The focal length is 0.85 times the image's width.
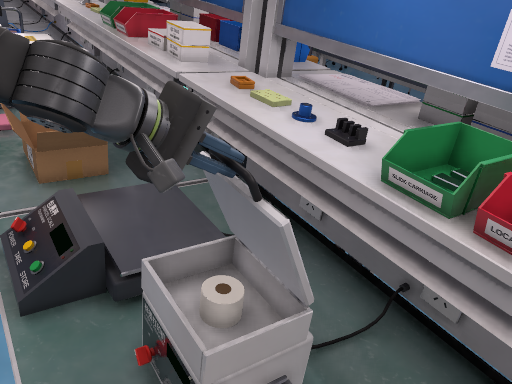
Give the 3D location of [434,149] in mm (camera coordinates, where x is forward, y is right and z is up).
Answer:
(767, 313, 75)

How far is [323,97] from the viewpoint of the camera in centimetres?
116.9

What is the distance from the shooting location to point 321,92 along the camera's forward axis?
1201 millimetres

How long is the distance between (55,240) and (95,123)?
0.548 meters

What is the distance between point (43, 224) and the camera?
93.7cm

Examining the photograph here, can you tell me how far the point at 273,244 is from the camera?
1.925ft

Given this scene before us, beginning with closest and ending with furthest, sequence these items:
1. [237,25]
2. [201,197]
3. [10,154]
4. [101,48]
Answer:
[201,197] < [10,154] < [237,25] < [101,48]

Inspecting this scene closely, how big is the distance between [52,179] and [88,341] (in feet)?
2.128

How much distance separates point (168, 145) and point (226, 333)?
1.072 ft

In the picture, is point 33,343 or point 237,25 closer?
point 33,343

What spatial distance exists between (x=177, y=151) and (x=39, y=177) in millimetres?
934

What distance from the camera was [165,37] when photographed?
4.617 feet

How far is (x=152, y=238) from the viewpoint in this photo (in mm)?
961

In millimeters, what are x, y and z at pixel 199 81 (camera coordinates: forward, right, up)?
(1142, -148, 289)

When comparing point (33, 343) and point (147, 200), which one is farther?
point (147, 200)

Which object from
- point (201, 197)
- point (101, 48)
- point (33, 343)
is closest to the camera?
point (33, 343)

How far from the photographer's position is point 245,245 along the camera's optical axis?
77.1 centimetres

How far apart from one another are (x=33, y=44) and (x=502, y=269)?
0.570 metres

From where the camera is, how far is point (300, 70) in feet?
4.740

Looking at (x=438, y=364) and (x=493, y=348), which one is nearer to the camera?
(x=493, y=348)

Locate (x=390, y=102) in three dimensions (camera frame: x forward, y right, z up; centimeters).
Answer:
(116.5, 35.9, 23.9)

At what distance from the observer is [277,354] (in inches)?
25.39

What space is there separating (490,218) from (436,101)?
548mm
